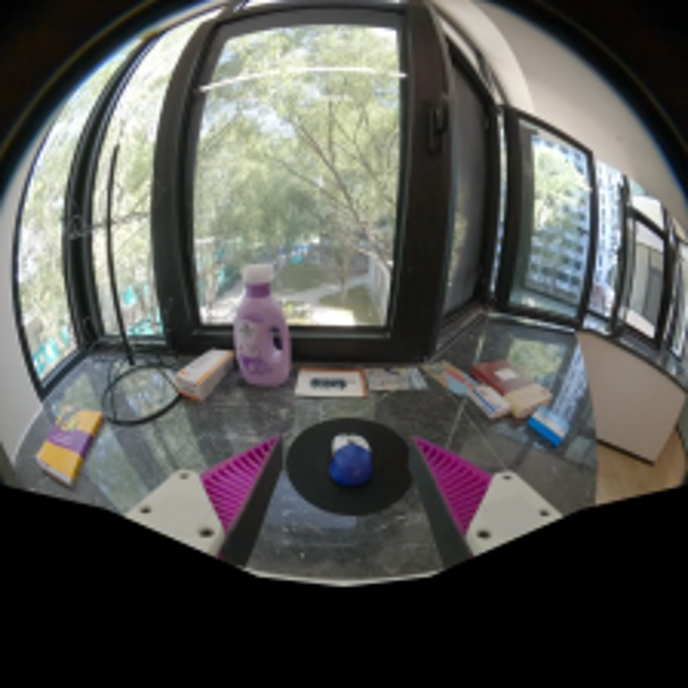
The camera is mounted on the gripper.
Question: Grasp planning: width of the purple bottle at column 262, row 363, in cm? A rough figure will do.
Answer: Around 12 cm.

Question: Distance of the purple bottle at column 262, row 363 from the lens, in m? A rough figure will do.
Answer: Around 0.58 m.

